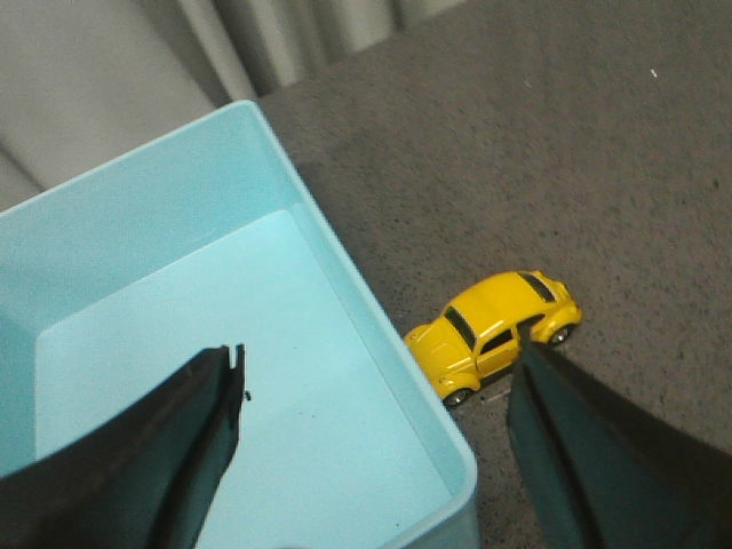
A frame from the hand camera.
**Question:** Give me the range from the camera to the point at 333,414.
**Answer:** Roughly 32.7 centimetres

**Question:** Where in the image do you see the open blue box, and how far from the camera (in cm)? Don't guess: give "n/a" if it isn't shown.
**Answer:** 343,262, 26.7 centimetres

